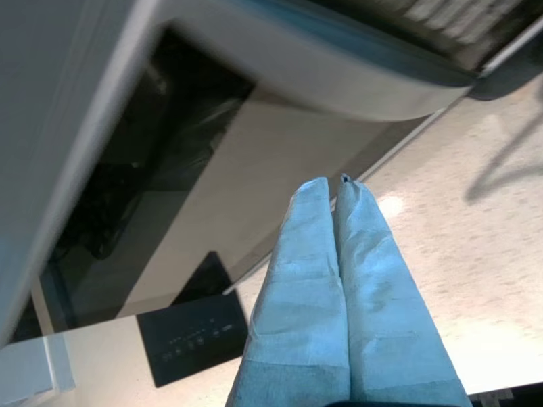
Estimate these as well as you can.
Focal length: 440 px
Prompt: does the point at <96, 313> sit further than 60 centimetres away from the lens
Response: No

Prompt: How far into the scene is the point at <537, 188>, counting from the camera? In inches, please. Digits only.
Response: 12.2

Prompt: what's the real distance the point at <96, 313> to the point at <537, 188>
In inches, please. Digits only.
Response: 15.4

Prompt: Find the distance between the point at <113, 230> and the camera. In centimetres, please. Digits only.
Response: 29.2

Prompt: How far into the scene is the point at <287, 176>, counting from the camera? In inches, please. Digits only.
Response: 13.0

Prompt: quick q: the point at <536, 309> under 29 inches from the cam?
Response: Yes

